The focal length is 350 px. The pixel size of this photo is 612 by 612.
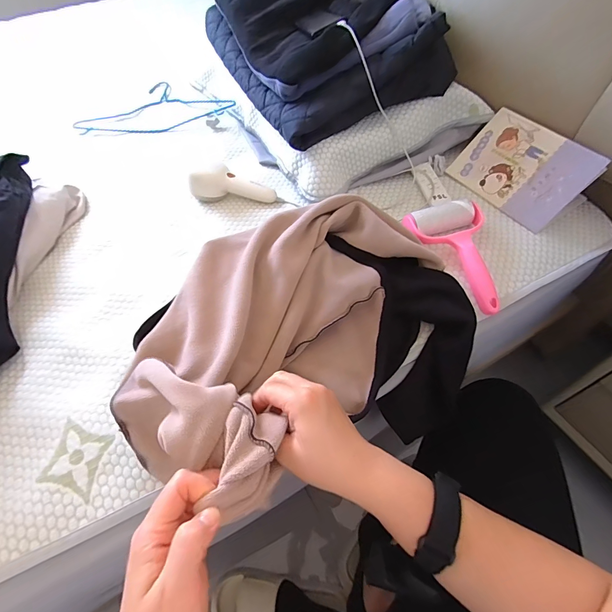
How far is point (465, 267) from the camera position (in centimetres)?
51.9

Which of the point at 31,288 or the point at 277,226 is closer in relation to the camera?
the point at 277,226

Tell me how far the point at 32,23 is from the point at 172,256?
1306mm

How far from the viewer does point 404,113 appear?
62.2cm

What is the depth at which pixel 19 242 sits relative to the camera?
0.56 metres

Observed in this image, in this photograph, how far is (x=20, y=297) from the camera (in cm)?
55.3

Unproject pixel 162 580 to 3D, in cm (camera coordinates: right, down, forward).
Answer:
(-8.7, 16.6, 21.5)

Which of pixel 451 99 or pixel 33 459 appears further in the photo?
pixel 451 99

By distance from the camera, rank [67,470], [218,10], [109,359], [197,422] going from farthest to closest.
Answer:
[218,10] → [109,359] → [67,470] → [197,422]

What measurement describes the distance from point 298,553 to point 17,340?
120.3 centimetres

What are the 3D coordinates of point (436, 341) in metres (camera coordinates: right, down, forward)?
(0.180, 0.049, 0.483)

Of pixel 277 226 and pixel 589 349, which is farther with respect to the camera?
pixel 589 349

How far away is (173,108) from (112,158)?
0.22 meters

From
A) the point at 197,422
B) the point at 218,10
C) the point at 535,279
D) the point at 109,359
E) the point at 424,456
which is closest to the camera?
the point at 197,422

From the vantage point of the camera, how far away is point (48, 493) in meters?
0.39

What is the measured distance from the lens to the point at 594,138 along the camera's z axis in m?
0.63

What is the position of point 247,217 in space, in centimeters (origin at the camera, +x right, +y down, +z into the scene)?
(-10.6, -16.0, 63.6)

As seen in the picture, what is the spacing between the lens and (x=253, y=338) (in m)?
0.43

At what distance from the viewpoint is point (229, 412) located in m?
0.30

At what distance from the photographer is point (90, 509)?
382 mm

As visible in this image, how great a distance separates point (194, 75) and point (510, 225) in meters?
0.88

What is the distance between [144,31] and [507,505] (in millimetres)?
1567

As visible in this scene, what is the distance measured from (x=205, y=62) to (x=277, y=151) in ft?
1.61
